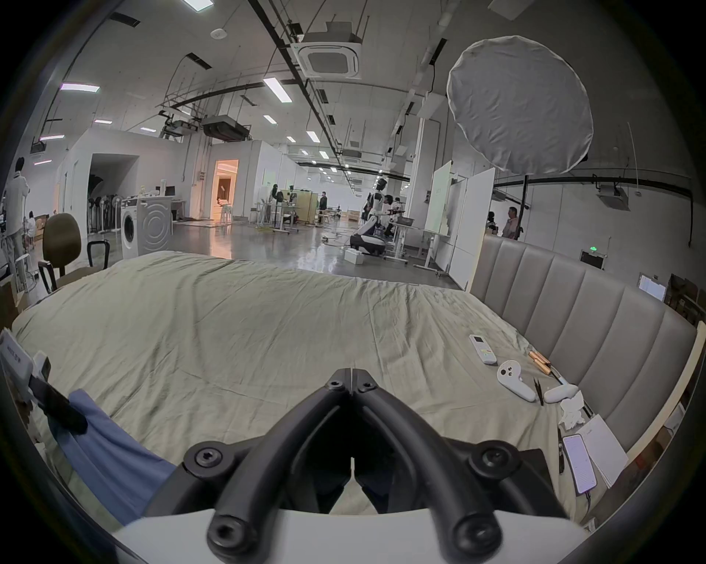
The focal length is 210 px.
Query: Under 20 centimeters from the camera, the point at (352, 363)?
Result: no
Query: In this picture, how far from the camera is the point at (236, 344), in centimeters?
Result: 41.8 centimeters or so.
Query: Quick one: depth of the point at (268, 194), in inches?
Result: I'd say 265.6 inches.
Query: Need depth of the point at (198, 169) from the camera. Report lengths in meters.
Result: I'd say 5.272 meters.
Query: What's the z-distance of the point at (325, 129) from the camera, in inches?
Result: Its depth is about 228.0 inches.
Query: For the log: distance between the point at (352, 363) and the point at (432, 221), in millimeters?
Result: I get 4063 millimeters.
